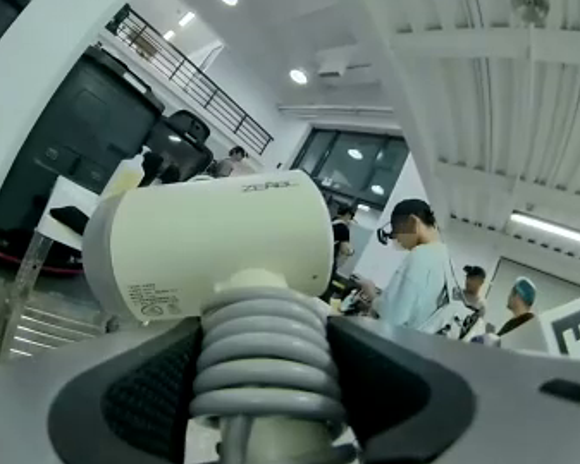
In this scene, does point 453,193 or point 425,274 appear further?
point 453,193

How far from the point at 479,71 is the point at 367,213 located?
4.202 metres

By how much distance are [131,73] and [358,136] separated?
6.500 m

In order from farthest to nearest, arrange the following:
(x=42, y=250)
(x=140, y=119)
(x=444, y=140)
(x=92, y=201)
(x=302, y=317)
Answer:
(x=444, y=140)
(x=140, y=119)
(x=92, y=201)
(x=42, y=250)
(x=302, y=317)

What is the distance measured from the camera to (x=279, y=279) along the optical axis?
12.4cm

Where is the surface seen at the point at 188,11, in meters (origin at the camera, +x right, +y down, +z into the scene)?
(-2.373, -5.233, 4.535)

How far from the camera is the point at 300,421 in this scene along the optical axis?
0.083 m

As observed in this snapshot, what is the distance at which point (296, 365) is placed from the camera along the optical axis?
0.092m

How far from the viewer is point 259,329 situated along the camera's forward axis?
0.325 feet

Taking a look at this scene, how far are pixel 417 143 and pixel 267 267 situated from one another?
10.135 ft

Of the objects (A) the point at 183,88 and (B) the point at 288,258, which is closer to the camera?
(B) the point at 288,258

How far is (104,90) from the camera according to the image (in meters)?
0.854

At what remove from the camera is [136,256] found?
0.354 ft

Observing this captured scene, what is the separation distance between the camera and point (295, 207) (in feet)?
0.404

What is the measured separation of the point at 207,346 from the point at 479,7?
2253 mm

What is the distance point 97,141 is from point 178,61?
605.4 centimetres

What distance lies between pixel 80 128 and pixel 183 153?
815 millimetres

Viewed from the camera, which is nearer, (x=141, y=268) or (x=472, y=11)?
(x=141, y=268)

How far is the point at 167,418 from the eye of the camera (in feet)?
0.278

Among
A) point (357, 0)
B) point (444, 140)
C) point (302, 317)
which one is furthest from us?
point (444, 140)

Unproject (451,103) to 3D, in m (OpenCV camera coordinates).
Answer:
(1.622, -1.200, 2.156)

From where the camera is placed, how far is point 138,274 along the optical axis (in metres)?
0.109

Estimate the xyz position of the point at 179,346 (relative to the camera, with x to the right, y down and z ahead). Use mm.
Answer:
(-40, 44, 90)
